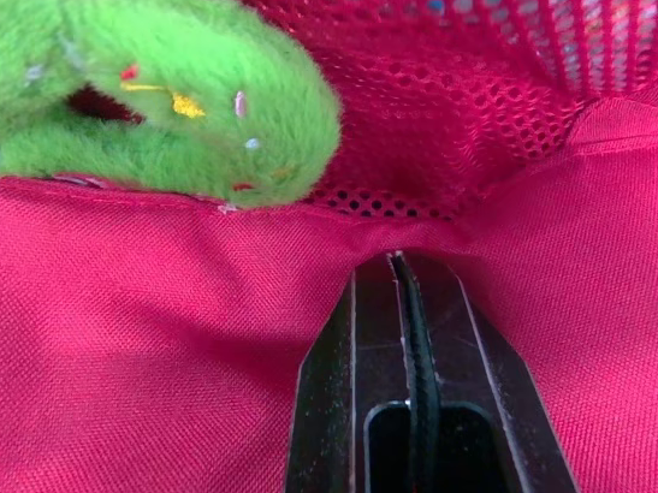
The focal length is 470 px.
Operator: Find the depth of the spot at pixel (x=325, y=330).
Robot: The depth is 7.0 cm.
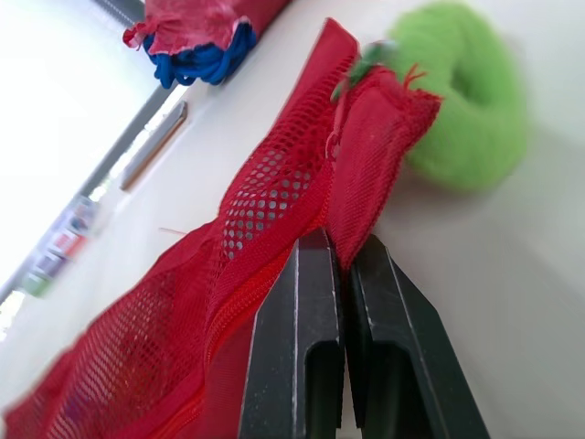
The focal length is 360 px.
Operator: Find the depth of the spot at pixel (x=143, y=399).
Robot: The depth is 17.4 cm.
